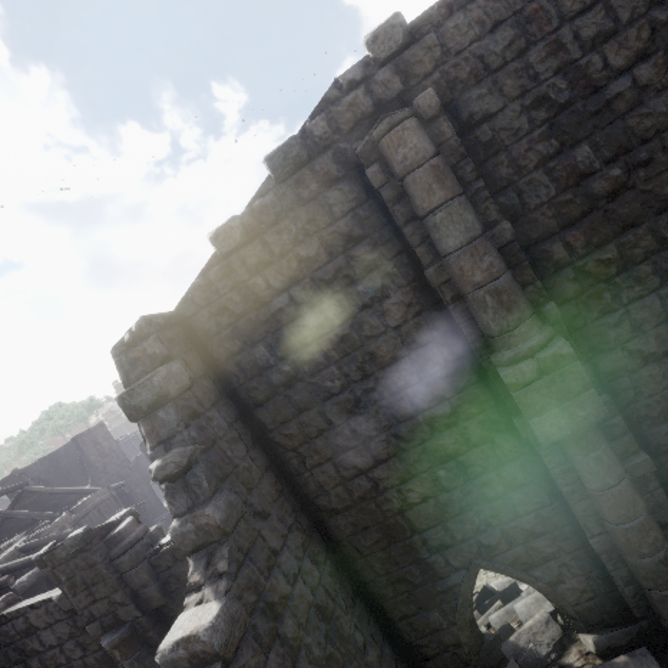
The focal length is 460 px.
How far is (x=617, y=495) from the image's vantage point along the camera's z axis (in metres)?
6.36

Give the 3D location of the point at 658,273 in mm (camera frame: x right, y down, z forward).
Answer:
(4640, -867, 6251)

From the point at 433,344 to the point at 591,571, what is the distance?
185 inches

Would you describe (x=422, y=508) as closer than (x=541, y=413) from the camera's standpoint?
No

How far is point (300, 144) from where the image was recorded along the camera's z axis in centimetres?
696

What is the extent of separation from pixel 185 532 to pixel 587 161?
7520 millimetres

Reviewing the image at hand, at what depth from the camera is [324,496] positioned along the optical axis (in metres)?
8.11

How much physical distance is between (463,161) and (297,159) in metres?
2.45

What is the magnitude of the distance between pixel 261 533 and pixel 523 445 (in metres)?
4.31

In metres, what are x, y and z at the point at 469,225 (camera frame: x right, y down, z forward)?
(1.86, -1.47, 6.17)

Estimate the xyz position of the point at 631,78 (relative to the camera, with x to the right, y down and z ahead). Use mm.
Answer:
(3975, -3409, 5917)

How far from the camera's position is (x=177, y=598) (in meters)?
9.26

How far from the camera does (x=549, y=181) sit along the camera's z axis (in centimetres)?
637

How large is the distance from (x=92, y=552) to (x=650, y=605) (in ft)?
32.3

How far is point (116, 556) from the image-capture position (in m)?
9.14

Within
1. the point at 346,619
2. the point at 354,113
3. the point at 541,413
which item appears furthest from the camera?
the point at 346,619

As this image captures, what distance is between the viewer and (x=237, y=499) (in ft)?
22.1

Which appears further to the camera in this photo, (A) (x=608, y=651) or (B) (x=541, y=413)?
(A) (x=608, y=651)

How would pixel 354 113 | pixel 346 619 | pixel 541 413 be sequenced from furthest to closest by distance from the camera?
pixel 346 619
pixel 354 113
pixel 541 413

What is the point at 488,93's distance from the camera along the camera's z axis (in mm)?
6339

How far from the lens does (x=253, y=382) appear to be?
7.96 metres

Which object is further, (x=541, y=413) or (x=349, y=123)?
(x=349, y=123)

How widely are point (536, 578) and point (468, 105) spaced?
302 inches
